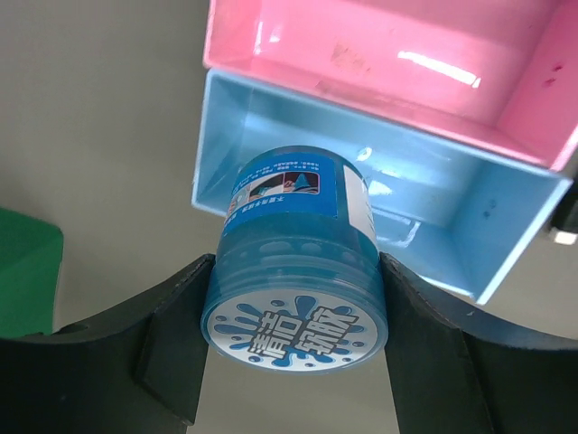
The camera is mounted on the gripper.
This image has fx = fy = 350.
### How wide must the gripper open to fit around the blue jar at (294, 289)?
The real-world width of the blue jar at (294, 289) is close to 5.9 cm.

### Estimate the actual length of the blue jar at (294, 289).
The maximum extent of the blue jar at (294, 289) is roughly 8.9 cm.

### Find which of the end blue bin at (433, 217) and the pink bin at (389, 64) lies farther from the camera.
Of the end blue bin at (433, 217) and the pink bin at (389, 64), the one sitting further away is the end blue bin.

### Along the viewing direction, how far away is the blue jar at (294, 289)?
In this image, the depth of the blue jar at (294, 289) is roughly 10.0 cm.

